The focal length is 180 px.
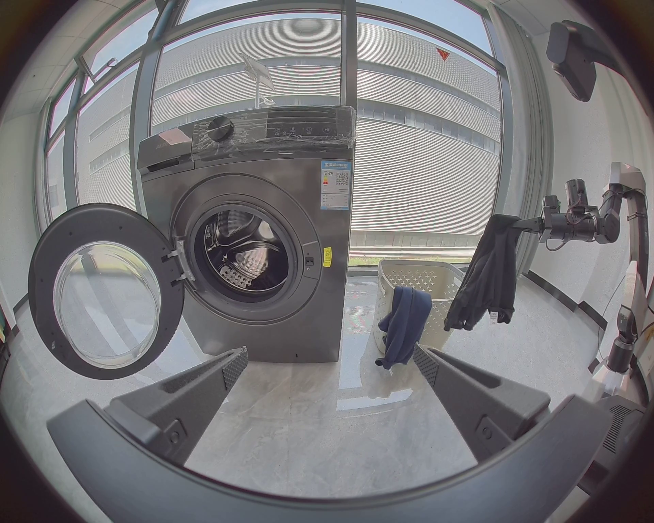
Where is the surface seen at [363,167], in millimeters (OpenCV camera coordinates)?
(247, -616, 1067)

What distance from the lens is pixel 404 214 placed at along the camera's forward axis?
1.226 meters

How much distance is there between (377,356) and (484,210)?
5.307 feet

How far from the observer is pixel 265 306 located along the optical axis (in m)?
0.519

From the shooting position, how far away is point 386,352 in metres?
0.556

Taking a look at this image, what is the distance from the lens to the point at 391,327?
55.1cm

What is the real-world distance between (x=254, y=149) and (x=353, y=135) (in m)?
0.215

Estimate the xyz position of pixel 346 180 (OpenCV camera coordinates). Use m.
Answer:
(0.045, -0.182, 0.377)

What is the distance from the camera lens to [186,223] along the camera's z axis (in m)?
0.399

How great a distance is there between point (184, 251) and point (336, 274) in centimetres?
45.0

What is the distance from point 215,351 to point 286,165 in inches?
29.28

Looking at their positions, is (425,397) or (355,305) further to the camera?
(355,305)

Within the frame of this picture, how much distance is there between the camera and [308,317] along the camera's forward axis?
21.15 inches

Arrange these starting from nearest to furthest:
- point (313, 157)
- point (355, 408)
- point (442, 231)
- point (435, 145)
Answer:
point (313, 157)
point (355, 408)
point (435, 145)
point (442, 231)

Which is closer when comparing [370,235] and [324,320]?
[324,320]

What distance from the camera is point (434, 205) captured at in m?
1.208

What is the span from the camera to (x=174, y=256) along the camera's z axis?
1.335 feet

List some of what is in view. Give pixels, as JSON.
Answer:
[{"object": "drum", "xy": [242, 255]}]
